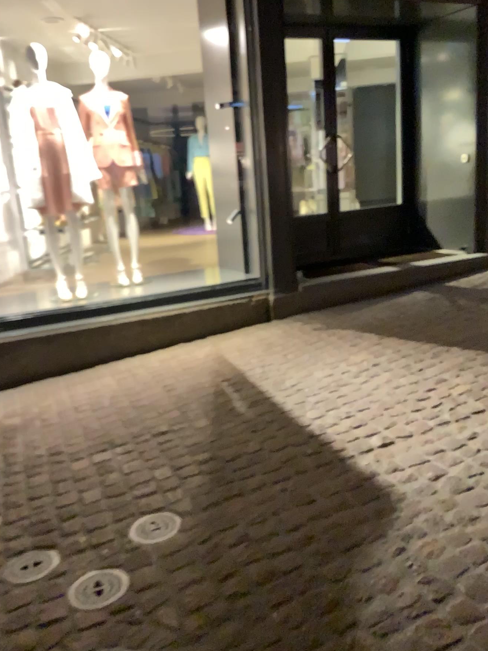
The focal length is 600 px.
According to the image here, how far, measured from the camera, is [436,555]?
6.50 feet

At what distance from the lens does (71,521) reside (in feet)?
8.06

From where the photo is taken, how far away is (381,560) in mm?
1988

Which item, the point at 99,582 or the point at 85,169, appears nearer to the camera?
the point at 99,582

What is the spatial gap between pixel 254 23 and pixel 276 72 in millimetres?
394

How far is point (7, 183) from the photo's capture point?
4.22 meters

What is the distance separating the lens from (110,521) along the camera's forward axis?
2.43 metres

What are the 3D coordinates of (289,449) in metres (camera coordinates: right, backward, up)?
(0.22, -2.82, -0.58)

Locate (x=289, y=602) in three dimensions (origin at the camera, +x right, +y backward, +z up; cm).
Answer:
(14, -186, -85)

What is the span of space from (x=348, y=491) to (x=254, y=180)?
2.95 meters

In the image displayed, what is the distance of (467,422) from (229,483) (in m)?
1.16

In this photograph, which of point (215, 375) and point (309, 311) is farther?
point (309, 311)

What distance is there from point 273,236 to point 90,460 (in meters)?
2.51

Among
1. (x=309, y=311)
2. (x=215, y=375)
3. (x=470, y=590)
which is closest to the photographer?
(x=470, y=590)

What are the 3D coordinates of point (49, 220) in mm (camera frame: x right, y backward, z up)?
(-1464, -4438, 794)

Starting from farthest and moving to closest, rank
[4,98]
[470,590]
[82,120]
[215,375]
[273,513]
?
[82,120]
[4,98]
[215,375]
[273,513]
[470,590]

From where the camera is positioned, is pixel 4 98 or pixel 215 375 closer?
pixel 215 375

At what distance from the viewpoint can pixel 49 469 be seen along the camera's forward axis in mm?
2904

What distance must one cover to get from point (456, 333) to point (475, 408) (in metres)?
1.12

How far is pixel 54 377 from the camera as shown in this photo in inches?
165

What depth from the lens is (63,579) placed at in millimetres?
2108

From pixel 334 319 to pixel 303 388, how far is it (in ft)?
4.17

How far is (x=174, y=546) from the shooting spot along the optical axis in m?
2.22
